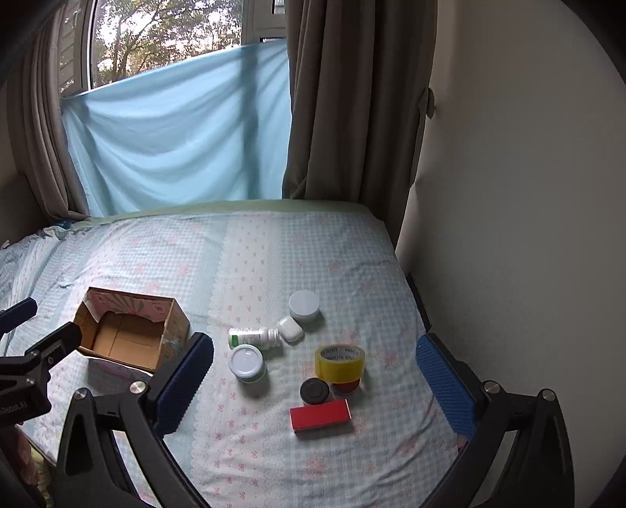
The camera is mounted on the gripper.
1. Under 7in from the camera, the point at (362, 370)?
Nope.
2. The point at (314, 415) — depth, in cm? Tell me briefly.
The range from the camera to the point at (314, 415) is 36.0cm.
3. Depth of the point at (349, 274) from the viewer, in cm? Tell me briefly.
The range from the camera to the point at (349, 274) is 63.9cm.
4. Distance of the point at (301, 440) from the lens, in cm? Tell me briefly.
The point at (301, 440) sits 35.3cm from the camera.
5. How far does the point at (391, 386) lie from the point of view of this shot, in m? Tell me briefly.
The camera is separated from the point at (391, 386) by 0.431m.
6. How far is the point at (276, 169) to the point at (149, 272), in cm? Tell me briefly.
Between the point at (276, 169) and the point at (149, 272), the distance is 69.4cm.
